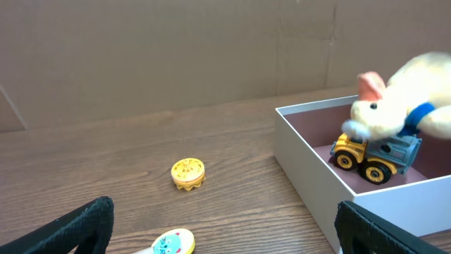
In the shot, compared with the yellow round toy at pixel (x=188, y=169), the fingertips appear lower.
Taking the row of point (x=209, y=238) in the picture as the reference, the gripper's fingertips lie above it.
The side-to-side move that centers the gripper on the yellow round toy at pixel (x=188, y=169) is 57 millimetres to the left.
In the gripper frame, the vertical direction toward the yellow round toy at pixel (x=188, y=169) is down.
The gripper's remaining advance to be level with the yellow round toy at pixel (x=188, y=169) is 214 millimetres.
